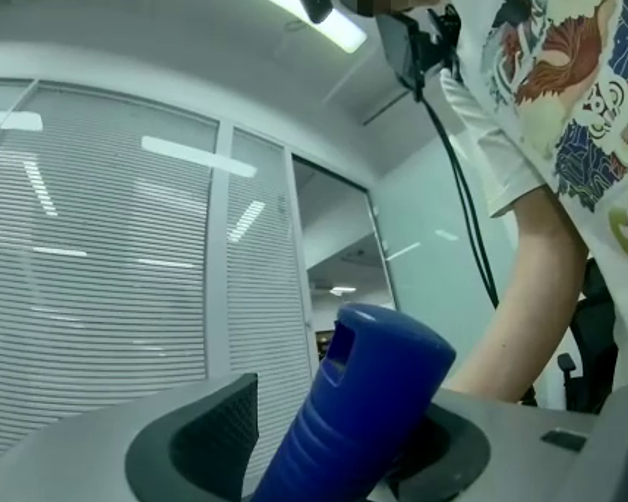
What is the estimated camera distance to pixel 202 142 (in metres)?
1.188

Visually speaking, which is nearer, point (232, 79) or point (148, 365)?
point (148, 365)

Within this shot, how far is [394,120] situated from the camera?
265.5cm

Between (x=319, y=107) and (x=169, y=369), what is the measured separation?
111.79 inches

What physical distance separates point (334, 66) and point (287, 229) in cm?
245.9

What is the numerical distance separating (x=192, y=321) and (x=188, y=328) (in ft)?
0.117

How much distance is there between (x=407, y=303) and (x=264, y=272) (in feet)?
4.461

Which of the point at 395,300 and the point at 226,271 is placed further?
the point at 395,300

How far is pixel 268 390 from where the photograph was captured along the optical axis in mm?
888

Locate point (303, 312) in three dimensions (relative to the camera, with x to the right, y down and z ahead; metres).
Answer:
(-0.055, 0.341, 1.191)

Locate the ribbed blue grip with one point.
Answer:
(359,435)

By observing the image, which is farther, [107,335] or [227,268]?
[227,268]

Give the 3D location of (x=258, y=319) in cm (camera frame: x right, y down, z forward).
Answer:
(-26.6, 33.0, 100.5)

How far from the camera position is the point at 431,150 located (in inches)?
72.14

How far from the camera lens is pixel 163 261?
832 millimetres

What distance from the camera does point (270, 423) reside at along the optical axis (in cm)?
81.7

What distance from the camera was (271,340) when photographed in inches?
39.53

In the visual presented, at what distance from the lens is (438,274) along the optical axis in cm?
170.4
